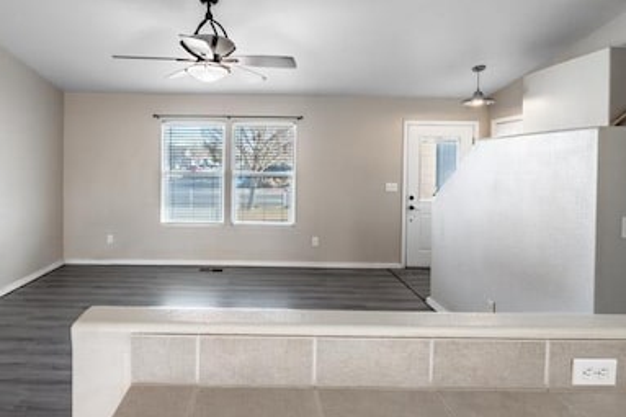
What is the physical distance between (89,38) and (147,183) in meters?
2.23

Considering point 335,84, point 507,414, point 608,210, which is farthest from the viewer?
point 335,84

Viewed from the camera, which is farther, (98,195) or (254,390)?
(98,195)

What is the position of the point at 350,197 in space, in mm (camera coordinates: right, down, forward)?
(458, -192, 5625)

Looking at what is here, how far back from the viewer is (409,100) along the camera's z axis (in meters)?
5.59

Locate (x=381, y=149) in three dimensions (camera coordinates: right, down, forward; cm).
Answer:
(88, -84, 561)

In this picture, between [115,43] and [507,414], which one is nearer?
[507,414]

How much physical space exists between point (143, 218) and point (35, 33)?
105 inches

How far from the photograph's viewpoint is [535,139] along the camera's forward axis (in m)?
2.88

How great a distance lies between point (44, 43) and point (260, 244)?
137 inches

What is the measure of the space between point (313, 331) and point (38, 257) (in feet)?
16.4

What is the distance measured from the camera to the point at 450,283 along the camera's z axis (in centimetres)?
400

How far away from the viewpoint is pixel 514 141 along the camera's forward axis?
10.1 ft

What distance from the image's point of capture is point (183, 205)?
17.8ft

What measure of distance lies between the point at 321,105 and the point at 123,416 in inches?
199

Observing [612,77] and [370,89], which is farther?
[370,89]

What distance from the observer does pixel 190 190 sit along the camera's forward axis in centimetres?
540

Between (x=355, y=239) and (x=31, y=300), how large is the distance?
388 cm

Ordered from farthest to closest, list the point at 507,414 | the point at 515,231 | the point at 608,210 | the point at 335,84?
the point at 335,84, the point at 515,231, the point at 608,210, the point at 507,414

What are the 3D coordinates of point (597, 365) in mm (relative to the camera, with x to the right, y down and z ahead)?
(556, 304, 931)

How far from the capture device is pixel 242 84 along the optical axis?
481cm

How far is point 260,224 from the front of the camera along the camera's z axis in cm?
551

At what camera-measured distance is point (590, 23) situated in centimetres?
378
